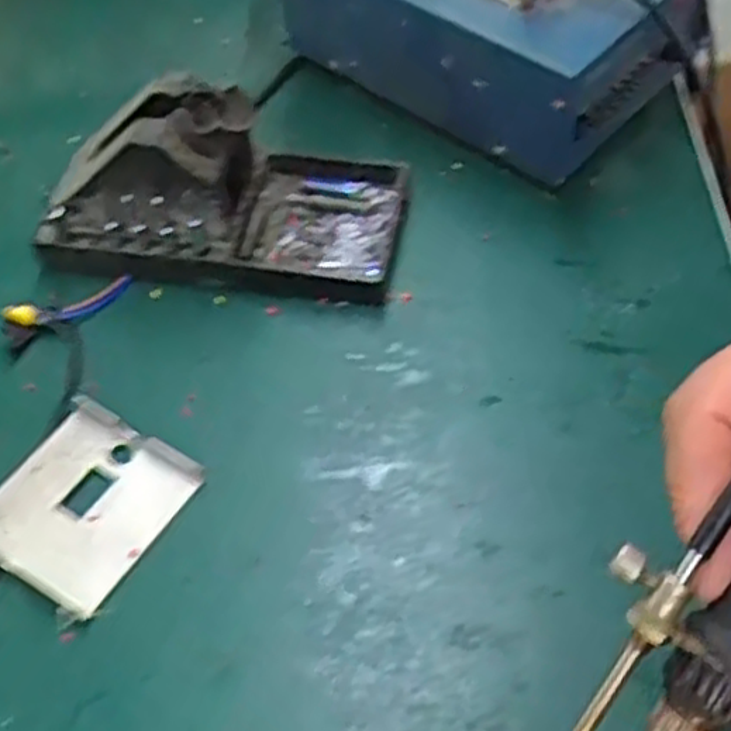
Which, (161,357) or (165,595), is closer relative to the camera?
(165,595)

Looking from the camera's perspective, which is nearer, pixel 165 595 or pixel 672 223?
pixel 165 595

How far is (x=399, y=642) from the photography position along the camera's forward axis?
32.1 centimetres

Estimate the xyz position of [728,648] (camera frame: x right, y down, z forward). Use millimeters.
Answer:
(76, 59, 188)

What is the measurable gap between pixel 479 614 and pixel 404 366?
0.373ft

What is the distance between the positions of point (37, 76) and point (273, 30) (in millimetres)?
139

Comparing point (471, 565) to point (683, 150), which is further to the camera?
point (683, 150)

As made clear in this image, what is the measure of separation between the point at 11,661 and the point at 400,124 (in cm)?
32.0

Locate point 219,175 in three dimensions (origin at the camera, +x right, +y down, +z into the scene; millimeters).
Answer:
(-64, -83, 400)

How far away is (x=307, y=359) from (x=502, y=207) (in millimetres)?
125

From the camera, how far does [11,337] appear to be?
409 millimetres

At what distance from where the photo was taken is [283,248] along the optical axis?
42.9cm

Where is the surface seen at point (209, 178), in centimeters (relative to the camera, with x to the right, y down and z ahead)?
(-6.6, -8.0, 39.1)

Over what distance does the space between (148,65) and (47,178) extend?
0.104m

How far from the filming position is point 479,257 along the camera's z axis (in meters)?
0.421

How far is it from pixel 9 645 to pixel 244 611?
84 mm

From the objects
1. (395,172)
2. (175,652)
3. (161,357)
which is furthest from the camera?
(395,172)

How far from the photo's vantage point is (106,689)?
31.6 cm

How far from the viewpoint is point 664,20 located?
41.6 cm

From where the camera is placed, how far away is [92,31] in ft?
1.825

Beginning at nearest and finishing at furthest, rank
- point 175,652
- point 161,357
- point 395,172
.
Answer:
point 175,652, point 161,357, point 395,172

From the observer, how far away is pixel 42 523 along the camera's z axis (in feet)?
1.151

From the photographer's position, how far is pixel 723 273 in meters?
0.409
